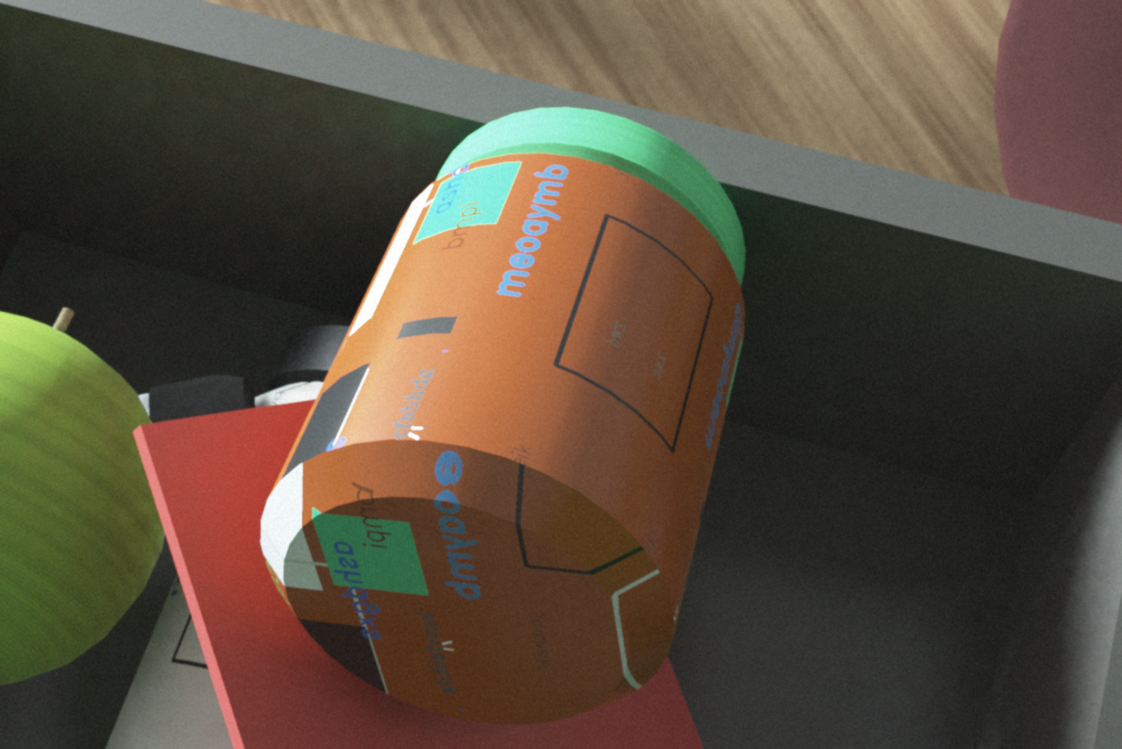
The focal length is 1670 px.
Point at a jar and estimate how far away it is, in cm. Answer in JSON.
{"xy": [521, 426], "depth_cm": 25.0}
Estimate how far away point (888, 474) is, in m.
0.419
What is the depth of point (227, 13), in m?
0.339
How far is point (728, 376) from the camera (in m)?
0.298
